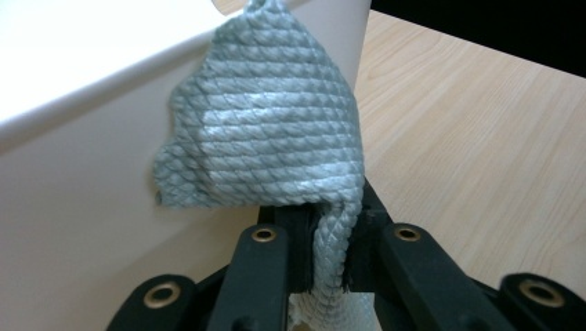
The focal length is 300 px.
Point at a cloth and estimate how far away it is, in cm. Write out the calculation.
Position in the image: (266, 130)
Edge pixels: (154, 178), (362, 161)
Size in pixels = sqrt((362 - 154)^2 + (178 - 161)^2) = 209 px
Physical size ≈ 5.5 cm
Depth = focal length * physical size / size in pixels = 300 * 5.5 / 209 = 7.9 cm
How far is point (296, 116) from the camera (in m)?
0.074
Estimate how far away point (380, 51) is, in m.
0.317
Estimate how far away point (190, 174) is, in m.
0.078
